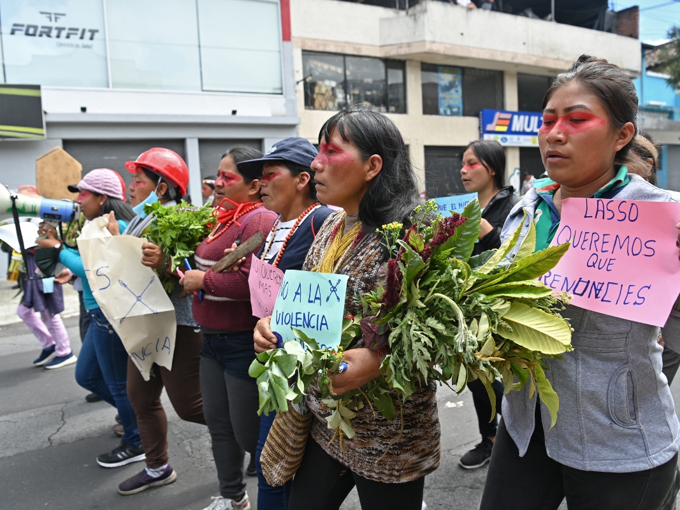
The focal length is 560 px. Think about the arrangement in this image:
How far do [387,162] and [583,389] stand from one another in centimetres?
104

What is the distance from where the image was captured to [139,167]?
3.91 metres

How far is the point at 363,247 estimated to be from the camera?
1.99 metres

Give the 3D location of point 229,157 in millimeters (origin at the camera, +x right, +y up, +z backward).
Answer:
(-667, 585, -3387)

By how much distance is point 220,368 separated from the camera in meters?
3.02

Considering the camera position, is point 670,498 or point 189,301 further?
point 189,301

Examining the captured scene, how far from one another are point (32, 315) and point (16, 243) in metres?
2.54

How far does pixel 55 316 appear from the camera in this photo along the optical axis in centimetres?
640

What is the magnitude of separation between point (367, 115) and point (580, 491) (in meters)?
1.49

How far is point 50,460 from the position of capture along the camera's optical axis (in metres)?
4.12

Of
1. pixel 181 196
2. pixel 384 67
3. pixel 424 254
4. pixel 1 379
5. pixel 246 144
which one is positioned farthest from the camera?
pixel 384 67

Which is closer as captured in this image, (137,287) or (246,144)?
(137,287)

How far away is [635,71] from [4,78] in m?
24.7

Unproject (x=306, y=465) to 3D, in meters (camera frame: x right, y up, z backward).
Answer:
(-0.13, -0.82, -2.18)

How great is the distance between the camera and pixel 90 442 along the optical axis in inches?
174

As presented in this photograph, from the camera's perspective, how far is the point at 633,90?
5.72 feet

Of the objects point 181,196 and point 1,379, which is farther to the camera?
point 1,379

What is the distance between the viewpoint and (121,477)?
385 centimetres

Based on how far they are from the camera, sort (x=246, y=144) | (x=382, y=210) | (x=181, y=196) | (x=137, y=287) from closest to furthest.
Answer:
(x=382, y=210)
(x=137, y=287)
(x=181, y=196)
(x=246, y=144)

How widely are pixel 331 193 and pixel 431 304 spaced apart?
2.31 ft

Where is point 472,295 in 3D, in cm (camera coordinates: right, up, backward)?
(38, -11, -158)

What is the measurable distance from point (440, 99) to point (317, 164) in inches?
784

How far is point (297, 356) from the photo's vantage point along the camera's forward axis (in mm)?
1542
